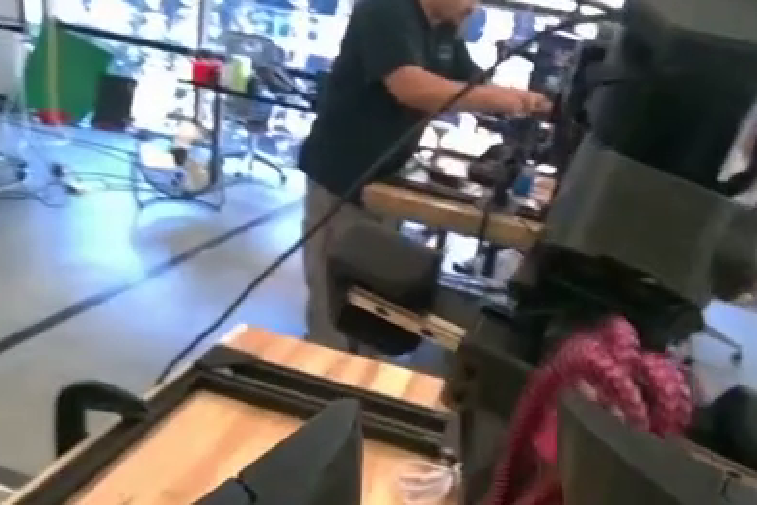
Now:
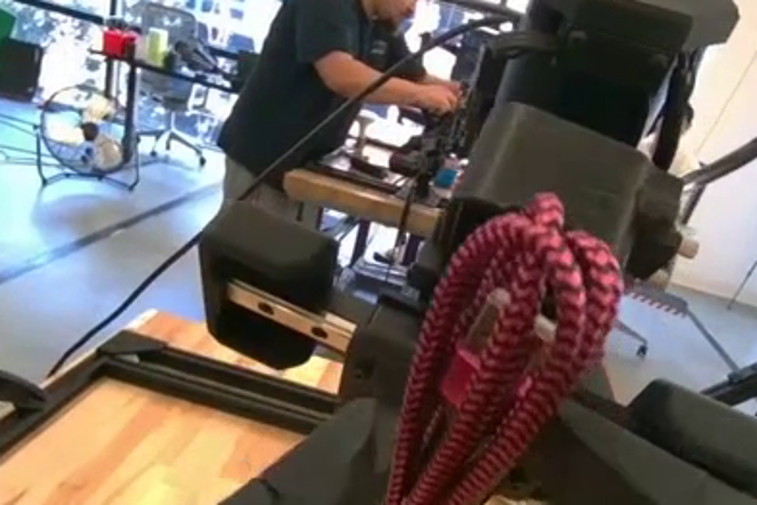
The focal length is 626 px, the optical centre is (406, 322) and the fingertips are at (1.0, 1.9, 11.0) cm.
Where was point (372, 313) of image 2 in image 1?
[476, 321]
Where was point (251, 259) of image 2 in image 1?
[366, 270]
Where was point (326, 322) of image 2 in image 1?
[431, 324]
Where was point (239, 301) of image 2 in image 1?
[359, 304]
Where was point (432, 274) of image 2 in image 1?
[528, 288]
